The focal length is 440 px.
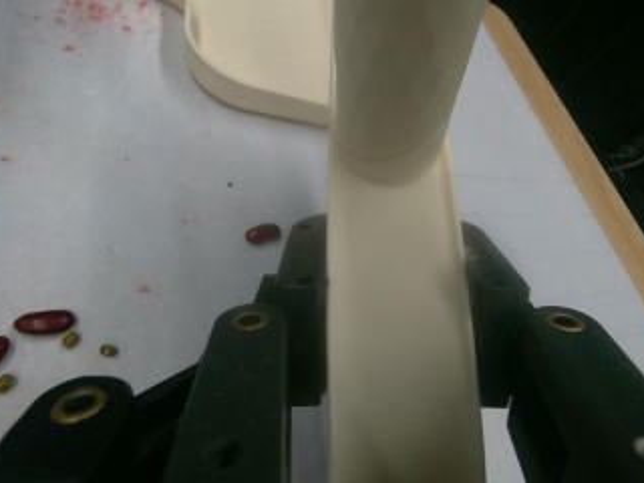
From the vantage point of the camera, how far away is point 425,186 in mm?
95

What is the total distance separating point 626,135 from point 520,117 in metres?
1.399

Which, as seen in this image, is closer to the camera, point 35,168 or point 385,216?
point 385,216

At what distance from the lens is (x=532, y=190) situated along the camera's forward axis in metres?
0.302

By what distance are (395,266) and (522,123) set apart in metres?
0.312

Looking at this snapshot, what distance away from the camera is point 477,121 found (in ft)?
1.044

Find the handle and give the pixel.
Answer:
(395, 250)

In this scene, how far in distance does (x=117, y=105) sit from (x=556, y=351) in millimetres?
204

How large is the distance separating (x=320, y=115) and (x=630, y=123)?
1534 mm

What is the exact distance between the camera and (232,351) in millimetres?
66

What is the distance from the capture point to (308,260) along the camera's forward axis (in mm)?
89

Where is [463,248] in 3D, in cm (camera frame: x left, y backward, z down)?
(-2.9, -8.7, 0.1)

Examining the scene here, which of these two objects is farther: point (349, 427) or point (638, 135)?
point (638, 135)

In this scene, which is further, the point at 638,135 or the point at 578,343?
the point at 638,135

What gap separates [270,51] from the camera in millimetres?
259

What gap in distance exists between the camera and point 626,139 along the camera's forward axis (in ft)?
4.710

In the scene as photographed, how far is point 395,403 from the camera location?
2.86 inches

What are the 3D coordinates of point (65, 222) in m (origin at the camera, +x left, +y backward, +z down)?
(0.095, -0.168, -0.007)
